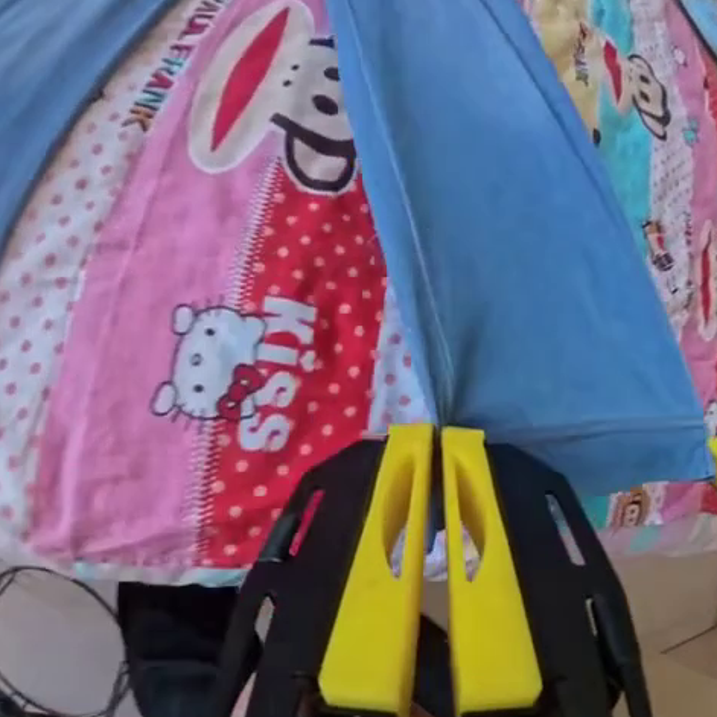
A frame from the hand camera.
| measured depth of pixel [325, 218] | 357 mm. |
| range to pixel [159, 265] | 312 mm. |
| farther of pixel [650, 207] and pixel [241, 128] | Pixel [650, 207]. |
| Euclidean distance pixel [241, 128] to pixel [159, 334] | 188 mm. |
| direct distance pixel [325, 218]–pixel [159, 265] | 136 mm. |
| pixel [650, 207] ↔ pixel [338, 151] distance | 442 mm. |
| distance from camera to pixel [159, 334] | 301 mm. |
